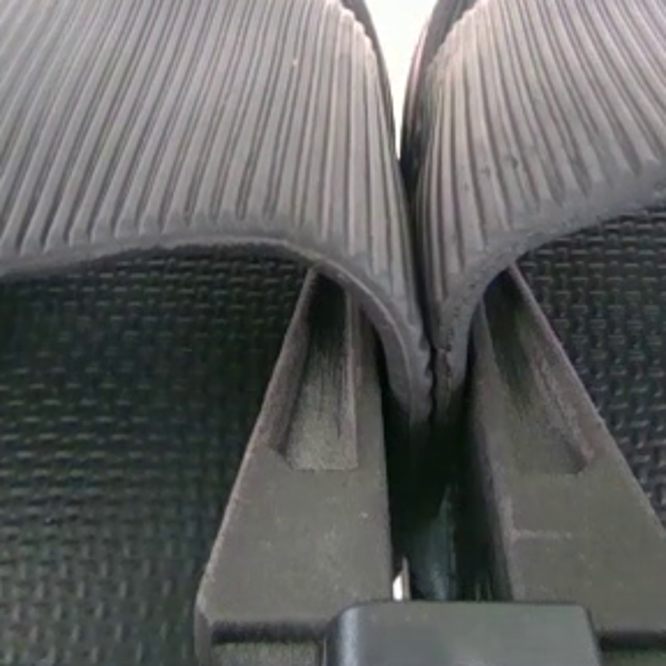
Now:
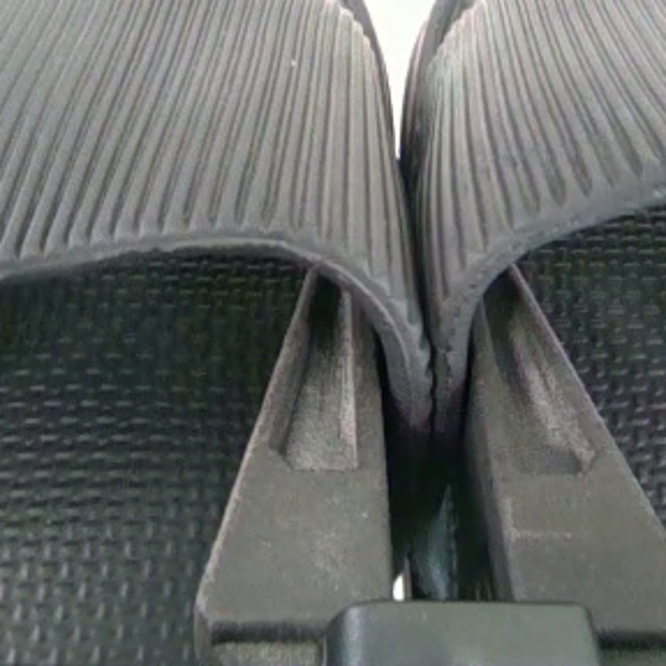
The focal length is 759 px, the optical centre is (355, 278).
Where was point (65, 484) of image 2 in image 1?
moved
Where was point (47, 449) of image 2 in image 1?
moved
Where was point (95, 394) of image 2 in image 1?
moved
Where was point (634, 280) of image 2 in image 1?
moved
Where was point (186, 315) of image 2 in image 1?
moved
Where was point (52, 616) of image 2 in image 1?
moved
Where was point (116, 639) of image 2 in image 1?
moved
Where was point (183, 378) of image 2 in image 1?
moved
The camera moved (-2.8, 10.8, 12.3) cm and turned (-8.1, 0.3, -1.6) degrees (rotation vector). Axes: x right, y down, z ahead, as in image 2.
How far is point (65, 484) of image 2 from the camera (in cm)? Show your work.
Same point in image 1: it moved, so can't triangulate
Estimated depth ≈ 10.3 cm
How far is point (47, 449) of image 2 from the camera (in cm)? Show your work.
Same point in image 1: it moved, so can't triangulate
Estimated depth ≈ 10.6 cm
